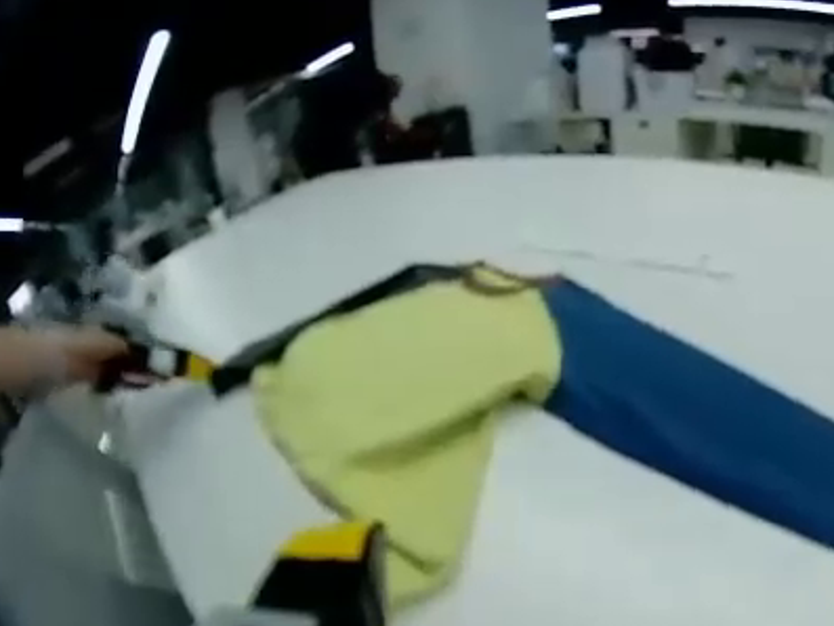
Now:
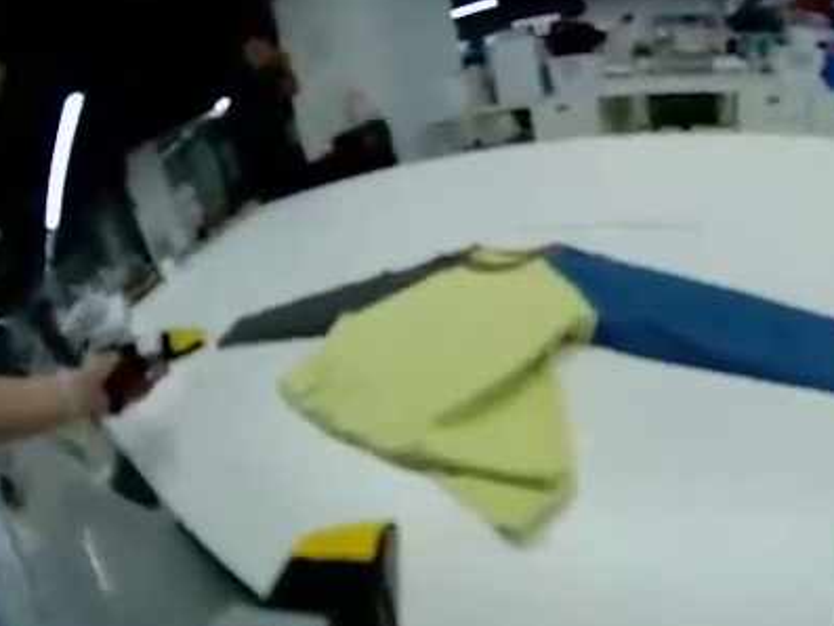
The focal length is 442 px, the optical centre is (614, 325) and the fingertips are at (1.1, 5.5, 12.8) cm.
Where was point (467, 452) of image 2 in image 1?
[369, 503]
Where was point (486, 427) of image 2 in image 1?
[399, 481]
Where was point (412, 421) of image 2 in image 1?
[335, 451]
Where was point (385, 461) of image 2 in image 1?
[304, 484]
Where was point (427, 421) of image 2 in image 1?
[347, 456]
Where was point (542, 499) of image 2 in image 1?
[420, 581]
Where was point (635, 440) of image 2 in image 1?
[542, 543]
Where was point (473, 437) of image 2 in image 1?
[382, 489]
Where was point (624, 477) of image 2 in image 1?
[515, 580]
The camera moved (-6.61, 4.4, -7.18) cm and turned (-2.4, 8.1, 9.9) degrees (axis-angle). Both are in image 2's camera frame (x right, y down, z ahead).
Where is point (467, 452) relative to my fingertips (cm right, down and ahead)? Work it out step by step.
In image 1: (369, 503)
Lens distortion: too large to triangulate
Depth ≈ 29.2 cm
Right of the camera ≈ -10.4 cm
Down from the camera ≈ 9.0 cm
Offset = (right, down, depth) - fingertips = (-10.4, 9.0, 29.2) - (1.1, 5.5, 12.8) = (-11.5, 3.5, 16.4) cm
Is that point where the fingertips would close? no
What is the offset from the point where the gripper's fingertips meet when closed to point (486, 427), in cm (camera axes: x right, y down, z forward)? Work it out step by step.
In image 1: (399, 481)
Lens distortion: too large to triangulate
Depth ≈ 31.5 cm
Right of the camera ≈ -9.6 cm
Down from the camera ≈ 7.6 cm
Offset = (right, down, depth) - fingertips = (-9.6, 7.6, 31.5) - (1.1, 5.5, 12.8) = (-10.7, 2.1, 18.7) cm
Is that point where the fingertips would close? no
